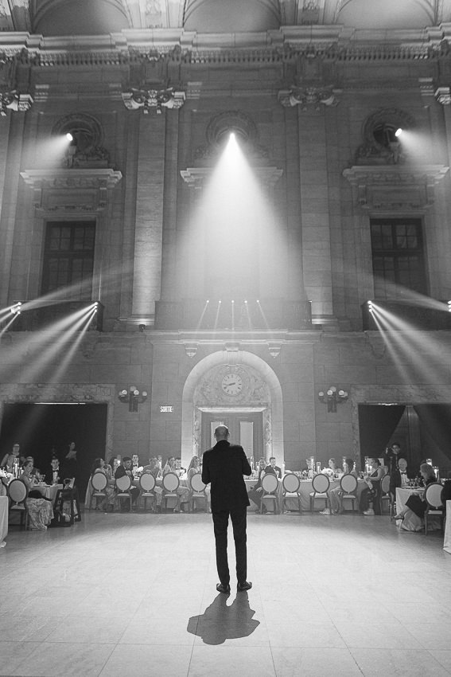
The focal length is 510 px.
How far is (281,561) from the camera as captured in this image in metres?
7.14

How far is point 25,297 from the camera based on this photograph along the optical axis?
1662cm

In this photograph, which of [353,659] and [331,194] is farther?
[331,194]

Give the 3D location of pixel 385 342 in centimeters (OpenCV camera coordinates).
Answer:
(480, 13, 1535)

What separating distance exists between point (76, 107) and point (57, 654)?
18.1 meters

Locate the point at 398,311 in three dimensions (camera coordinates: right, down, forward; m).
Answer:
(5.23, -0.83, 15.51)

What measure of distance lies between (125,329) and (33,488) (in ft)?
21.1

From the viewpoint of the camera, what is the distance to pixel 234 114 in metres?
17.7

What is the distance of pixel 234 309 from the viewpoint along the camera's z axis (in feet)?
51.5

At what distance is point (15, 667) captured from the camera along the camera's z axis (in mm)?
3605

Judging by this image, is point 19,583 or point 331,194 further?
point 331,194

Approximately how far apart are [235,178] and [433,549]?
12921 millimetres

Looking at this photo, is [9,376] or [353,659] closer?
[353,659]

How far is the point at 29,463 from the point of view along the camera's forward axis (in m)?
10.9

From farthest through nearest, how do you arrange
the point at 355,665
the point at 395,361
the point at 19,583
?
the point at 395,361 → the point at 19,583 → the point at 355,665

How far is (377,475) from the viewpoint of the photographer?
1270 cm

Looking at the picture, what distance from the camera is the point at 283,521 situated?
11242 mm

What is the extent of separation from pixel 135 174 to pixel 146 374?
695 centimetres

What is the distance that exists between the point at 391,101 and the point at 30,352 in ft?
48.1

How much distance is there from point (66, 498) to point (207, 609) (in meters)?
6.21

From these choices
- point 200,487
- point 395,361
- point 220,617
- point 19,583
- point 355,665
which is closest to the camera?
point 355,665

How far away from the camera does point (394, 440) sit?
18984mm

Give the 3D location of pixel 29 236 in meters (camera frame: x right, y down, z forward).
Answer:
(-6.54, -3.42, 17.11)
